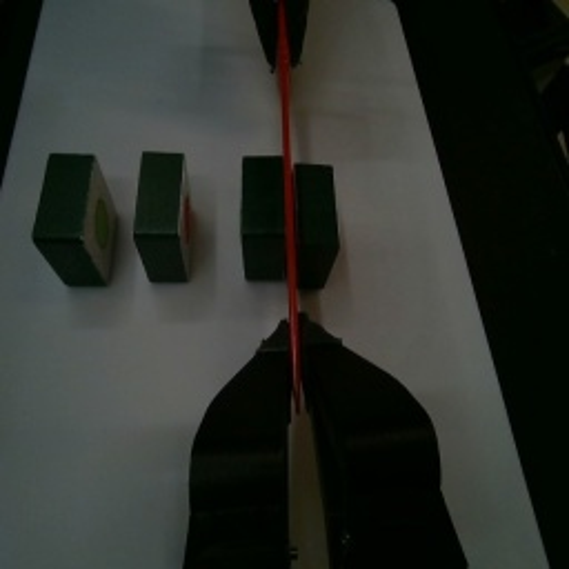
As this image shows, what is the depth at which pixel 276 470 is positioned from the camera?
71mm

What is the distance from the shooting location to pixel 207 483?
0.070 metres
